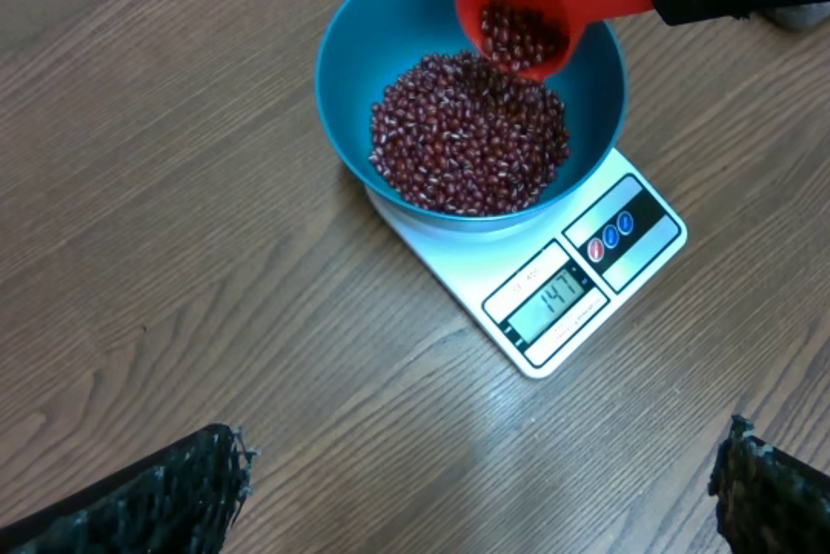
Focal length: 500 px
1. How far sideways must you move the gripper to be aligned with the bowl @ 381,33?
6.3 cm to the left
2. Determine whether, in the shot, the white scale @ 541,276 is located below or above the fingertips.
above
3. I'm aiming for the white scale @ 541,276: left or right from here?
right
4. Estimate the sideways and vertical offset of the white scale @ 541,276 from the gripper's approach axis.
3.7 cm to the right; 6.9 cm down
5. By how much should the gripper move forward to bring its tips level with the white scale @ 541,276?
approximately 22.2 cm
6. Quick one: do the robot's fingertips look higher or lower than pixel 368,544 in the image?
higher
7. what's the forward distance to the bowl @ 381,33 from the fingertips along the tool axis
approximately 26.7 cm
